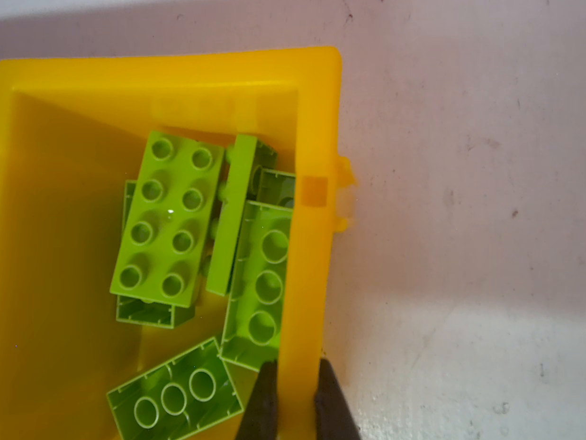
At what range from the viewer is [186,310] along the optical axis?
151 mm

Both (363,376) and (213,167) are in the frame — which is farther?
(363,376)

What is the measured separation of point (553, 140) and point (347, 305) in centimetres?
11.0

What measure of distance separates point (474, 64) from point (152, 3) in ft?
0.600

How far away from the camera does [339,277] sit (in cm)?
15.3

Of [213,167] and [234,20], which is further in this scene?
[234,20]

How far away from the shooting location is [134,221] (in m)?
0.129

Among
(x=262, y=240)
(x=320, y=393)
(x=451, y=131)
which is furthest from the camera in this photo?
(x=451, y=131)

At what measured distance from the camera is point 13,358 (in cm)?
12.3

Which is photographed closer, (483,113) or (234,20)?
(483,113)

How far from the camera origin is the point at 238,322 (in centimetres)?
12.8

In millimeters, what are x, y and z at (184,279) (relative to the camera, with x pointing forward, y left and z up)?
(129, 43, -22)

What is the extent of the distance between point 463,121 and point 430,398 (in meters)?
0.114

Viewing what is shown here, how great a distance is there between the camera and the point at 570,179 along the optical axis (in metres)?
0.128

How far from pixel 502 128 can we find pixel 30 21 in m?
0.300

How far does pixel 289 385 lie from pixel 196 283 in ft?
0.208

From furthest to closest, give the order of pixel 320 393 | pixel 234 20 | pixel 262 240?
1. pixel 234 20
2. pixel 262 240
3. pixel 320 393

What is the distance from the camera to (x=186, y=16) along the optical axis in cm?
17.8

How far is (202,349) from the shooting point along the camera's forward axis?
0.485 feet

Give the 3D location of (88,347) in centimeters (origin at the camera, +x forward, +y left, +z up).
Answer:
(15.3, 9.6, -5.6)

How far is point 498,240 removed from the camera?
0.135 meters

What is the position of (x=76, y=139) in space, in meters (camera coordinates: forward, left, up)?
(0.134, 0.092, 0.033)

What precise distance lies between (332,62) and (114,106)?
0.279 ft
